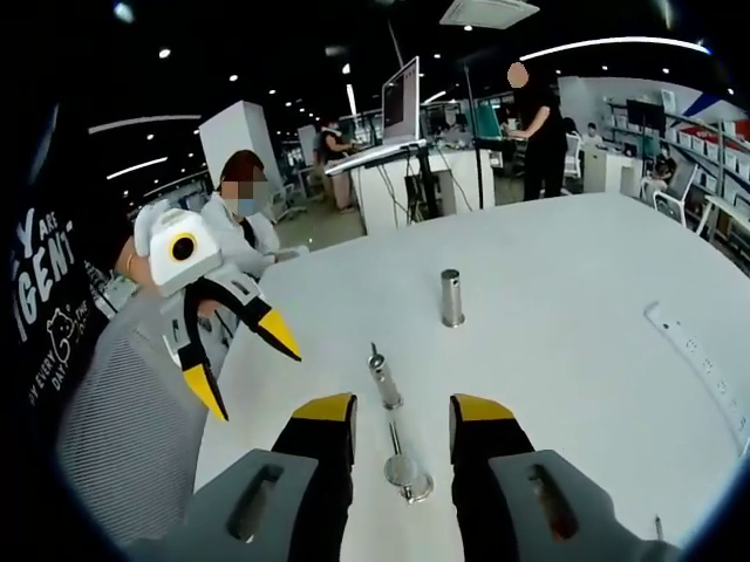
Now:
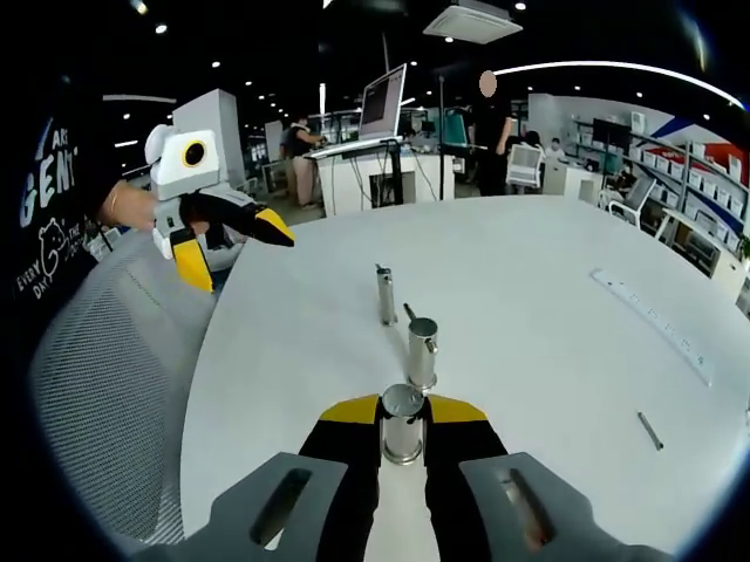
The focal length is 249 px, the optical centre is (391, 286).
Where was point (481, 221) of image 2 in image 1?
[520, 239]
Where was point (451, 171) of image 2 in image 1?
[489, 167]
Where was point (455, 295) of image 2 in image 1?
[479, 361]
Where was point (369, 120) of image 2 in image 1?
[391, 122]
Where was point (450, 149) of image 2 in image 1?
[485, 143]
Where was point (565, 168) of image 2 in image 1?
[604, 154]
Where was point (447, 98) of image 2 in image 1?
[475, 89]
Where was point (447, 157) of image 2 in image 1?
[483, 152]
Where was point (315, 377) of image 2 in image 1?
hidden
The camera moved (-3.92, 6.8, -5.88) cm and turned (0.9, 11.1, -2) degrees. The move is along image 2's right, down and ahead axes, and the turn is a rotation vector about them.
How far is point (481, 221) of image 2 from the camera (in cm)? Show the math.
Match in image 1: (520, 239)
Lens distortion: too large to triangulate
Depth: about 50.6 cm
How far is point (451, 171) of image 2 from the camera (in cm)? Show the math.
Match in image 1: (489, 167)
Lens distortion: too large to triangulate
Depth: about 200.2 cm
